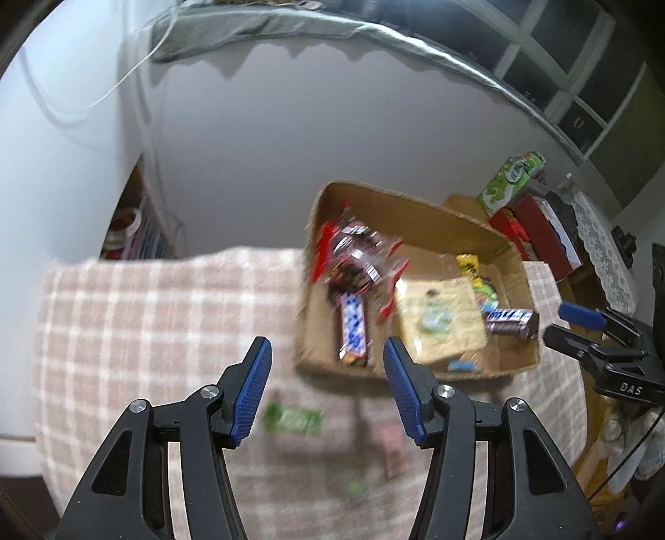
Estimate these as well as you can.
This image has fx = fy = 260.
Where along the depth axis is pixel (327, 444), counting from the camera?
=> Maybe 18.1 cm.
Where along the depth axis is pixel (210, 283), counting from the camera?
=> Maybe 22.2 cm.
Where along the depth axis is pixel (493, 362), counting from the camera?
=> Maybe 24.6 cm.
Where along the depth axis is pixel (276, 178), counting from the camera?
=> Maybe 65.6 cm.
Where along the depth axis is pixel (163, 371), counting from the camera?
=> Maybe 17.6 cm.
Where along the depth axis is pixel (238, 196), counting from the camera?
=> Maybe 68.4 cm.
